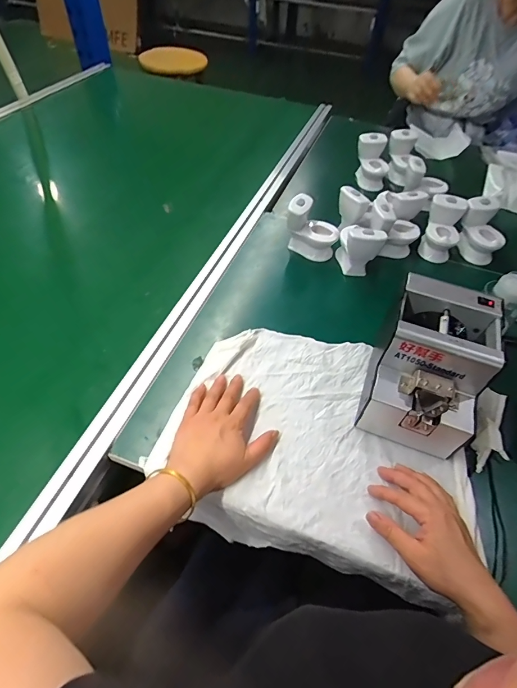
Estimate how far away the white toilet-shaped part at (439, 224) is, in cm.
77.0
